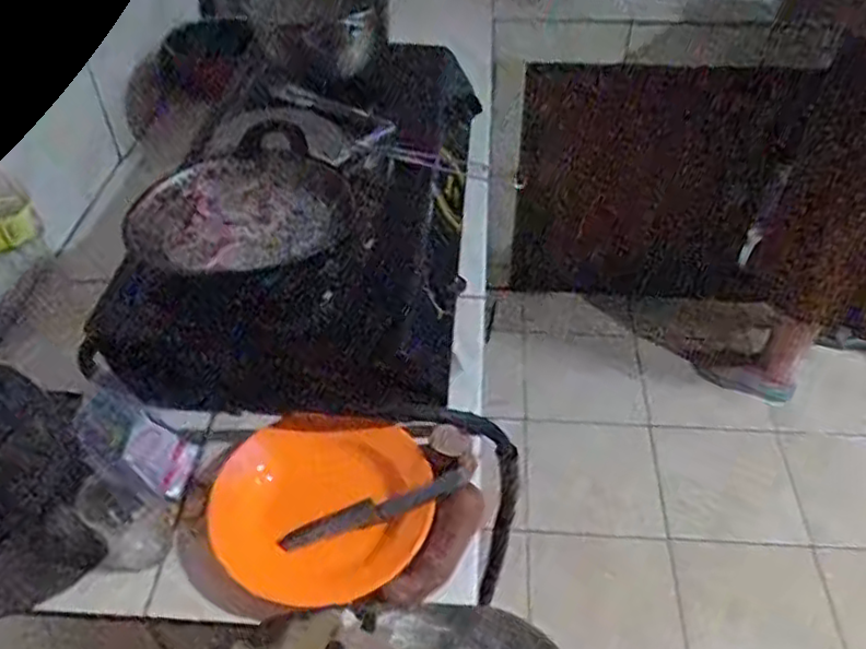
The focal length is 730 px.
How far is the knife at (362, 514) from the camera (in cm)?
72.2
